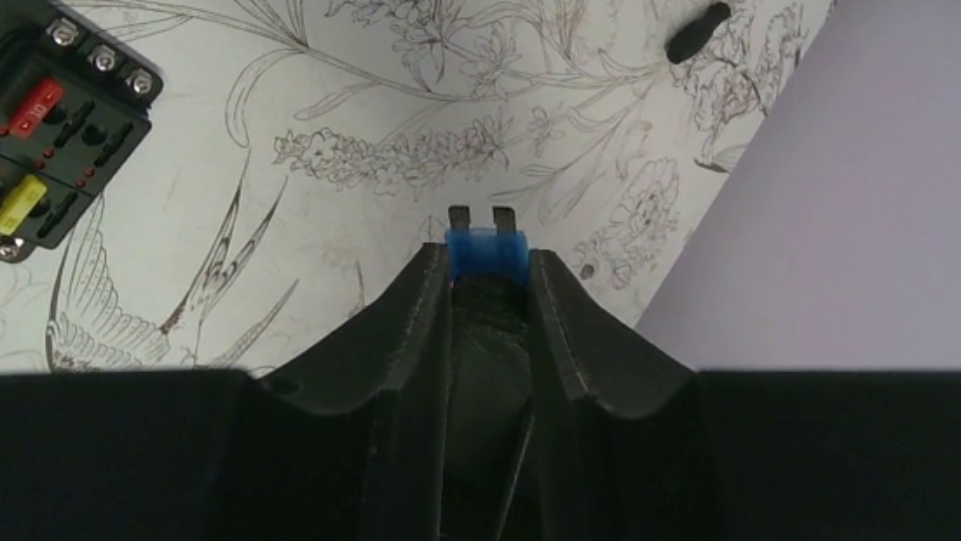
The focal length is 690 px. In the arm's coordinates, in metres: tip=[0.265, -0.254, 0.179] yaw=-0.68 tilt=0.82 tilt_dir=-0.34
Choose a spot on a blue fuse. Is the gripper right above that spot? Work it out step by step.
Blue fuse: at (494, 250)
Going straight down, the gripper lands at: (469, 260)
Error right in the image ≈ 0.005 m
Error up in the image ≈ 0.002 m
Image right, in the arm's axes = (cos(yaw), sin(yaw)) = (cos(-0.68), sin(-0.68)) = (0.778, -0.629)
Image up, in the arm's axes = (-sin(yaw), cos(yaw)) = (0.629, 0.778)
Move = error right · image right + error up · image up = 0.005 · (0.778, -0.629) + 0.002 · (0.629, 0.778) = (0.005, -0.002) m
Target = tip + move = (0.265, -0.254) + (0.005, -0.002) = (0.270, -0.256) m
Distance to move = √(0.005² + (-0.002)²) = 0.005 m
Lined up (within 0.02 m)? 0.005 < 0.02, so yes
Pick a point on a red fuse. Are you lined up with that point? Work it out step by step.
Red fuse: at (46, 96)
Going straight down, the gripper lands at: (469, 260)
Error right in the image ≈ -0.042 m
Error up in the image ≈ 0.001 m
Image right, in the arm's axes = (cos(yaw), sin(yaw)) = (cos(-0.68), sin(-0.68)) = (0.778, -0.629)
Image up, in the arm's axes = (-sin(yaw), cos(yaw)) = (0.629, 0.778)
Move = error right · image right + error up · image up = -0.042 · (0.778, -0.629) + 0.001 · (0.629, 0.778) = (-0.032, 0.027) m
Target = tip + move = (0.265, -0.254) + (-0.032, 0.027) = (0.233, -0.227) m
Distance to move = √((-0.032)² + 0.027²) = 0.042 m
Lined up (within 0.02 m)? 0.042 ≥ 0.02, so no
